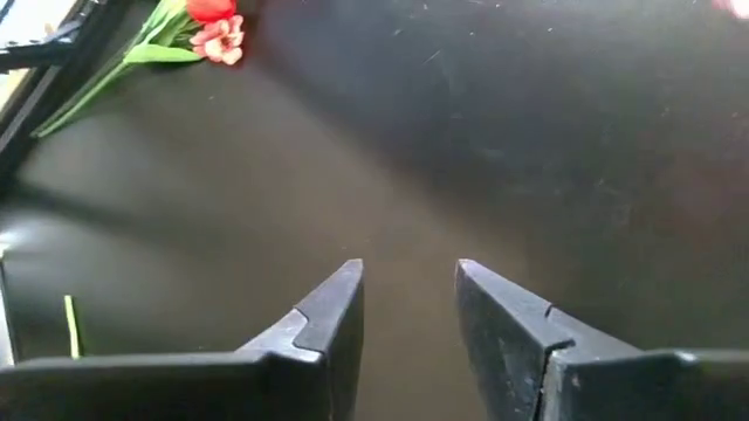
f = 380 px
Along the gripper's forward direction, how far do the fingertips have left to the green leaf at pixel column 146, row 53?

12.0 in

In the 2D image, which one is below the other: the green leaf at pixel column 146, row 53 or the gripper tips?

The gripper tips

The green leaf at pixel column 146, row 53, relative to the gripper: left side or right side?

Left

